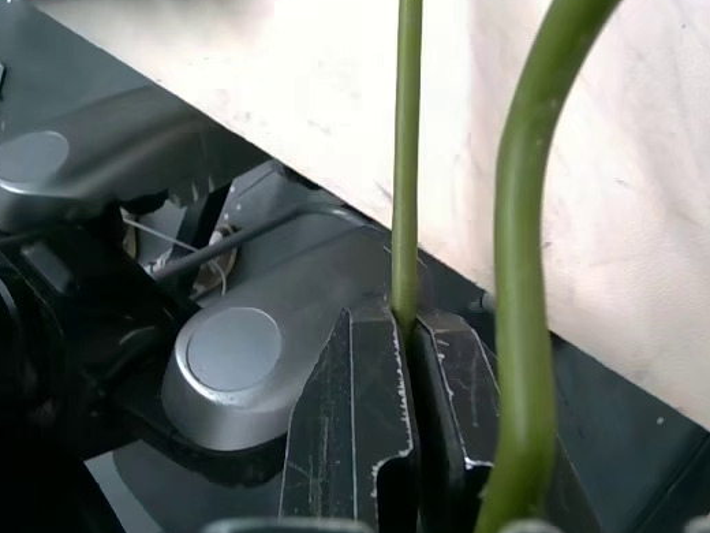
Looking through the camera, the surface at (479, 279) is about 0.118 metres away.
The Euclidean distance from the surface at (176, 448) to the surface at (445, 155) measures 0.251 metres.
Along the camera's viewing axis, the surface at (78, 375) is 0.302 metres out.
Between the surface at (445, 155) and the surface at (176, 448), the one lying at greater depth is the surface at (176, 448).
